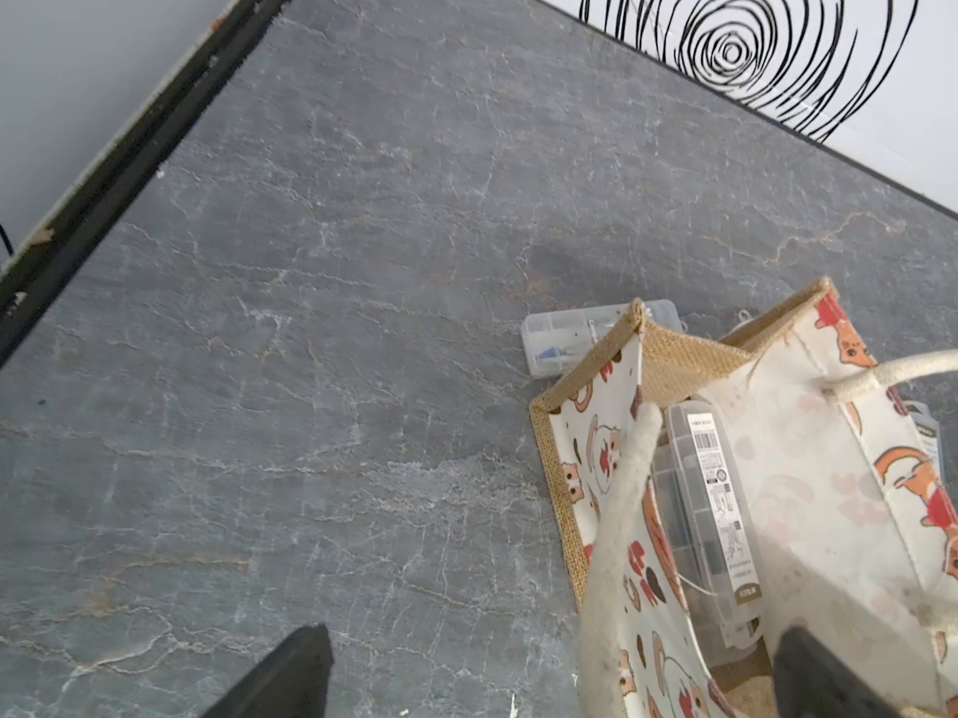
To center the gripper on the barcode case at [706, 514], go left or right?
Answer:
right
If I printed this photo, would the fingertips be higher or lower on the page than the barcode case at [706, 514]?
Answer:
lower
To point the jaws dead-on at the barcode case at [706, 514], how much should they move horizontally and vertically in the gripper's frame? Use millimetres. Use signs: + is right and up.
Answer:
97, -152
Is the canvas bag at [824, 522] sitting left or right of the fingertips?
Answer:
right
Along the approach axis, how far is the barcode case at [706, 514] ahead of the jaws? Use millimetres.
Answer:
190
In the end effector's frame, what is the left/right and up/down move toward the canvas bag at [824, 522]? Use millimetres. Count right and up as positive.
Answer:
163, -143
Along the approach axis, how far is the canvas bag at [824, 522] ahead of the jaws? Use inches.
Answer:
6.9
